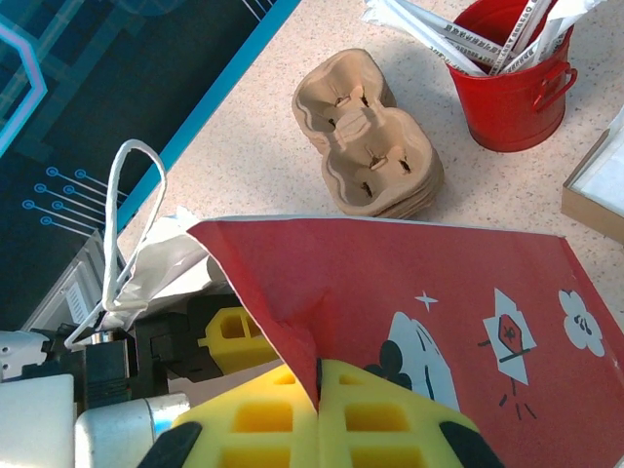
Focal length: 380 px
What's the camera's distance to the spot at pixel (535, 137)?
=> approx. 36.9 cm
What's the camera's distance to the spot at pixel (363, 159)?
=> approx. 41.3 cm
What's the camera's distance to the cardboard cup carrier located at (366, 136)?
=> approx. 39.4 cm
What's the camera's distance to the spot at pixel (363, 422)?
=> approx. 7.1 cm
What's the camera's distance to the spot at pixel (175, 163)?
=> approx. 69.9 cm
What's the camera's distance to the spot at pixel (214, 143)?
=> approx. 65.6 cm
